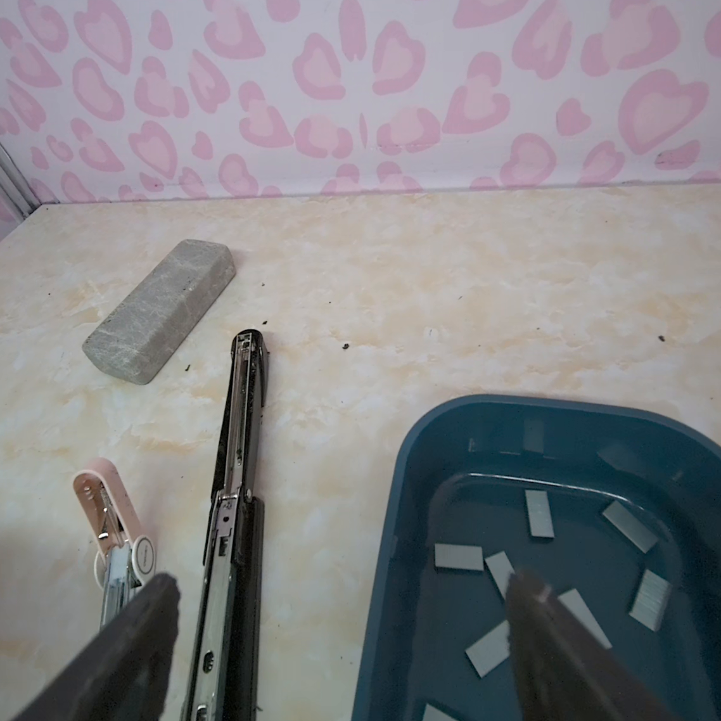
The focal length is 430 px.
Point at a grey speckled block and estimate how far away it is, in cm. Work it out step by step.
Position in the image: (145, 328)
Edge pixels: (106, 372), (225, 247)
Apparent size = sqrt((225 - 106)^2 + (372 - 247)^2) = 173 px
True size: about 16.2 cm
Depth = focal length * true size / apparent size = 430 * 16.2 / 173 = 40.3 cm
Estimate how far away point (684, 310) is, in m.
0.337
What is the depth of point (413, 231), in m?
0.466
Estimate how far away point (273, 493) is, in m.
0.302
